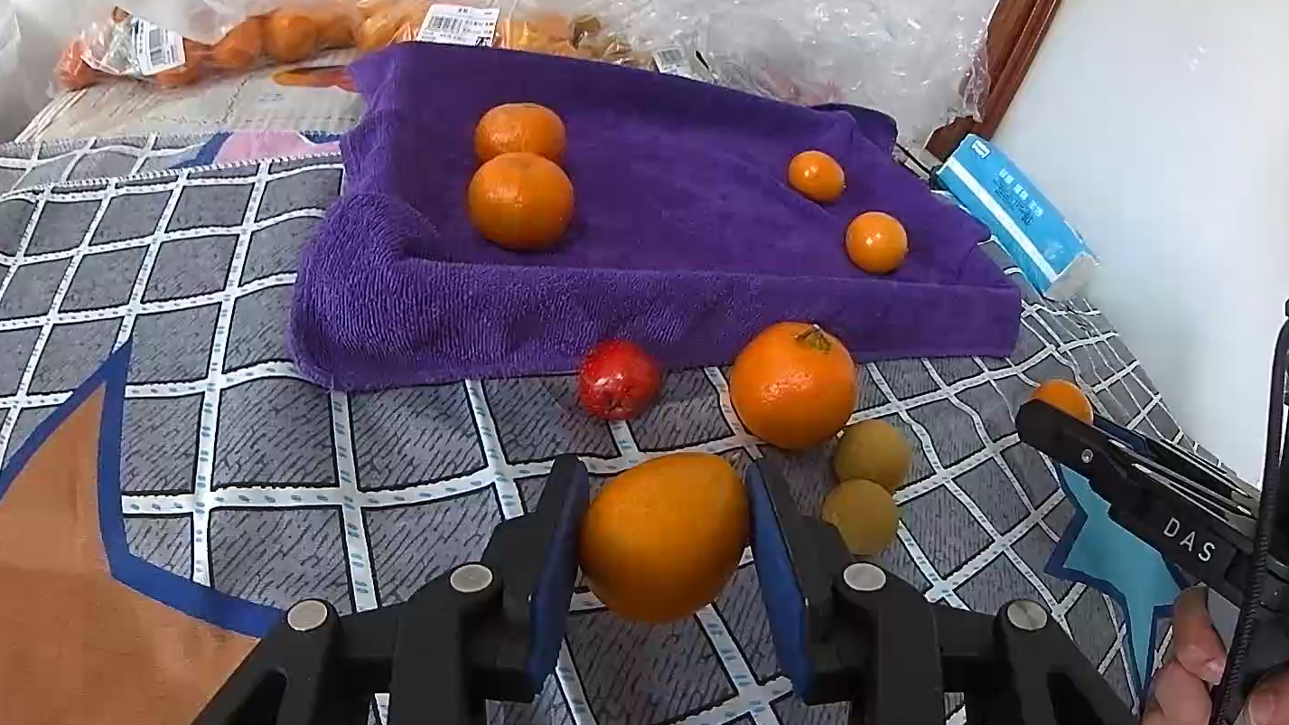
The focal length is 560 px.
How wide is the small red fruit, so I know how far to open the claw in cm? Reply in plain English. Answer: The real width of the small red fruit is roughly 2.4 centimeters.
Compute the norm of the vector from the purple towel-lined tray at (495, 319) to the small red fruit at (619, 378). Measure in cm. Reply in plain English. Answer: The distance of the purple towel-lined tray from the small red fruit is about 3.9 centimeters.
